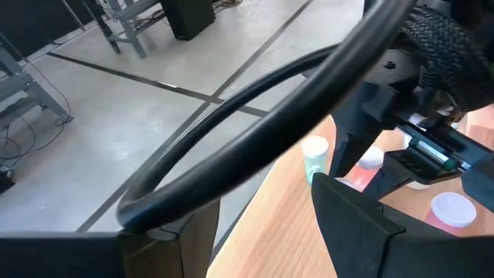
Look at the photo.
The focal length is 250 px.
### Give the sideways, vertical and forward/back distances from the fingertips to the white cap located at (453, 208). Use cm. Positive means left and up and forward.
[-14.8, -5.9, 6.6]

### Tell me how much farther the gripper must advance to line up with the pink bottle located at (360, 174). Use cm.
16.4

### You're trying to reach the pink bottle located at (360, 174). Move left or right?
right

